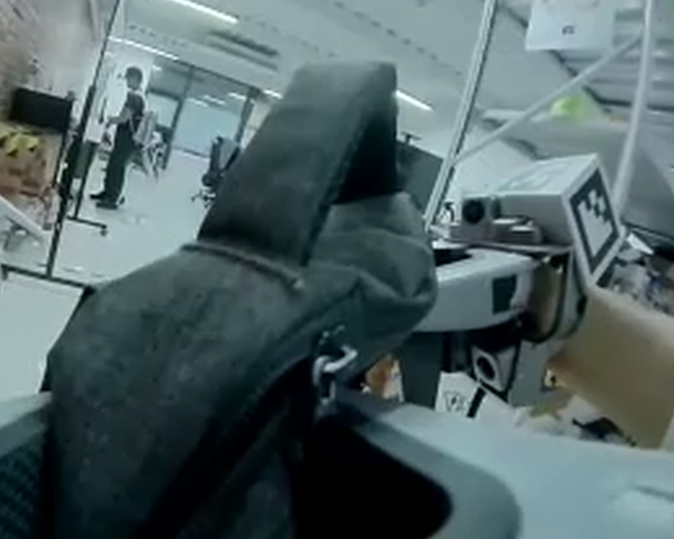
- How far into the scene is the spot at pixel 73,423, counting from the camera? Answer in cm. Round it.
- 8 centimetres
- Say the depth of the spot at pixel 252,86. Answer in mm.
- 4326 millimetres
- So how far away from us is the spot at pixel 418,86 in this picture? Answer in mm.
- 4714 millimetres
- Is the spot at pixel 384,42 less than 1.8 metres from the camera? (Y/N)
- N
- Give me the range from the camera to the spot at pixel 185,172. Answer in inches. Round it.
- 162 inches
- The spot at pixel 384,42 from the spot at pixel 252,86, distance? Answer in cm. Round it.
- 166 centimetres
